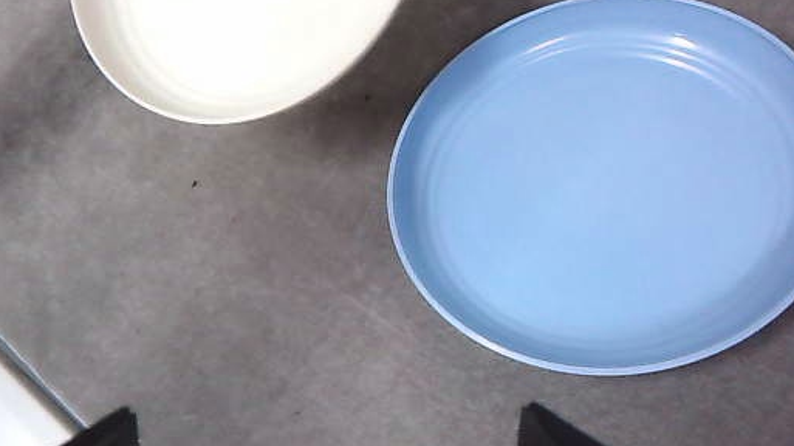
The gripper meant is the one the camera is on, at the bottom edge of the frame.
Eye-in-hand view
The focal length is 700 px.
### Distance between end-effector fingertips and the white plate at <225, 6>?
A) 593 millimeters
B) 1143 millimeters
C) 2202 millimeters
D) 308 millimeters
D) 308 millimeters

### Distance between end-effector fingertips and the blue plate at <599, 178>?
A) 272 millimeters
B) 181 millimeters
A) 272 millimeters

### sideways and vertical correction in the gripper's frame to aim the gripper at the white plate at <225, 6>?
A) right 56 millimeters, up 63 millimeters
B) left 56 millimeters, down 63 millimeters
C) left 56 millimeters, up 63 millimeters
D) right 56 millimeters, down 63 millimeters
C) left 56 millimeters, up 63 millimeters

